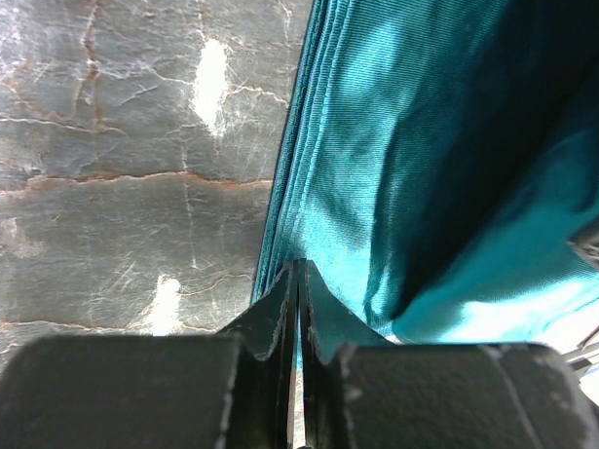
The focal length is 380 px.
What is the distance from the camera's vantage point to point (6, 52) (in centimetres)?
7.9

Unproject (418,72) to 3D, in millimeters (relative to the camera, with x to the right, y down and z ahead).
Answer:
(40, -52, 128)

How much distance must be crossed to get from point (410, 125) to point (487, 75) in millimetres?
36

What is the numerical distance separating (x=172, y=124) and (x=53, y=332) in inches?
2.99

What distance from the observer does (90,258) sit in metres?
0.111

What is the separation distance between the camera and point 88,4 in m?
0.080

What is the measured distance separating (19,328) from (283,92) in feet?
0.343

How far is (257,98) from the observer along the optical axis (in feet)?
0.357

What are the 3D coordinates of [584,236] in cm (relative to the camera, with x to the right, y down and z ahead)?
(7.3, 0.3, 9.7)

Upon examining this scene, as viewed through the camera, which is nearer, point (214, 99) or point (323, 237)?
point (214, 99)

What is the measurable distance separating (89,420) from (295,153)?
10.3 centimetres

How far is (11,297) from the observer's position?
0.106 meters

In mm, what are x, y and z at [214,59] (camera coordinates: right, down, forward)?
(-22, -42, 98)

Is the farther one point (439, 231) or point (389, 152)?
point (439, 231)

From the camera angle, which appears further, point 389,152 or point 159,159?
point 389,152

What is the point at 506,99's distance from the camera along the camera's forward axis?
0.494 ft

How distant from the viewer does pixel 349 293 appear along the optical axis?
17.4 centimetres

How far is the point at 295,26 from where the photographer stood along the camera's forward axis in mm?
103

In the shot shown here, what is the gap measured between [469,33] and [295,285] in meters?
0.104

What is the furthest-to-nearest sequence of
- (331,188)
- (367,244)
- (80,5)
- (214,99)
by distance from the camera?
(367,244) > (331,188) > (214,99) > (80,5)

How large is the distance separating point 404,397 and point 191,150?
9.3 cm

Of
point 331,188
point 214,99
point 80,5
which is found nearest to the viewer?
point 80,5

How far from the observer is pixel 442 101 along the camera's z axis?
0.140m
